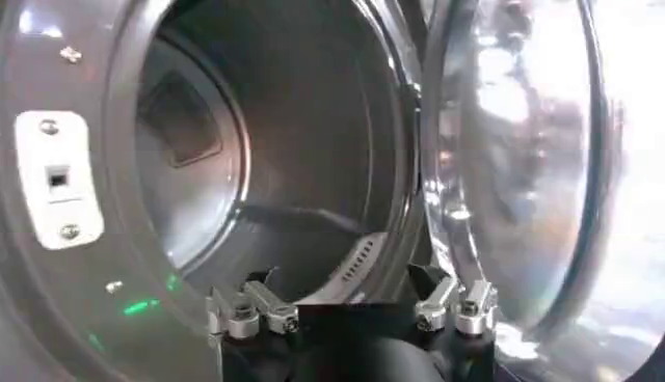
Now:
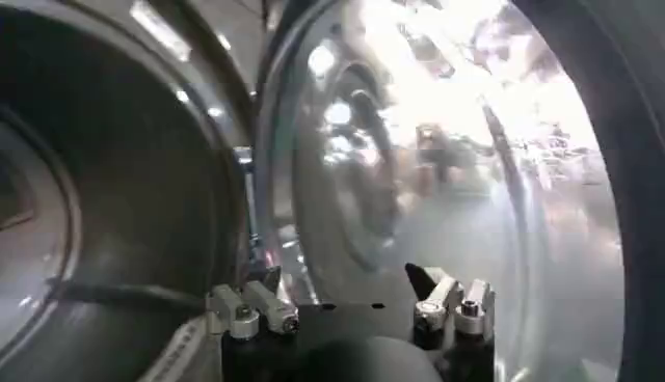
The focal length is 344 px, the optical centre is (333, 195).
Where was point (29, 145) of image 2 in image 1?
[217, 89]
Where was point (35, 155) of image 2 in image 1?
[221, 97]
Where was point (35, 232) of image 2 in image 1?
[221, 161]
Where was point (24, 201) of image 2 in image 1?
[214, 136]
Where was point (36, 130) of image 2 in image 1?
[223, 76]
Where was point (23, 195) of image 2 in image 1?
[213, 131]
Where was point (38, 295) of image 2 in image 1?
[224, 211]
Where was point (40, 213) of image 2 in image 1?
[223, 146]
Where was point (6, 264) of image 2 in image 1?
[204, 184]
